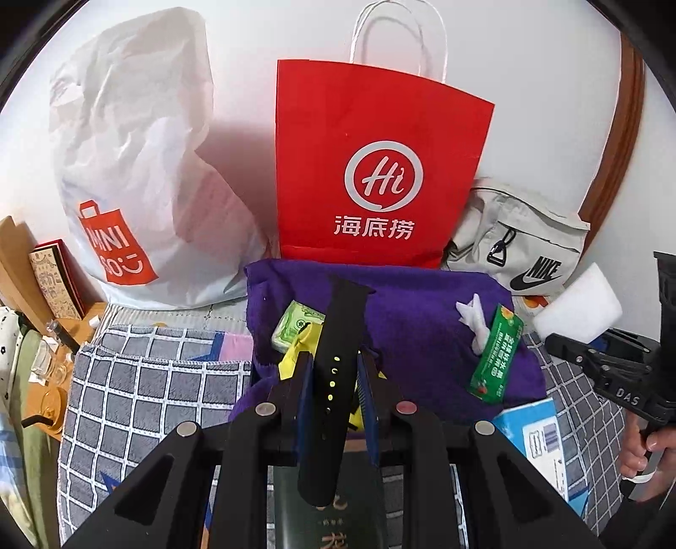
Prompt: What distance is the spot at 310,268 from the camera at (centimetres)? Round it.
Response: About 32 cm.

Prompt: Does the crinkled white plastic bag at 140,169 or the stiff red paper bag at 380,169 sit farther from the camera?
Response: The stiff red paper bag.

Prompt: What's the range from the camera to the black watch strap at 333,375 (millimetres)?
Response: About 116 mm.

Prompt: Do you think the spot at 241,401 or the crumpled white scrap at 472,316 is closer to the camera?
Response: The spot at 241,401.

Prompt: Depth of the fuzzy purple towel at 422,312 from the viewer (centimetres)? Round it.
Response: About 33 cm.

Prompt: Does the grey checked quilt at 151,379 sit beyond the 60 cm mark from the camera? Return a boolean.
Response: False

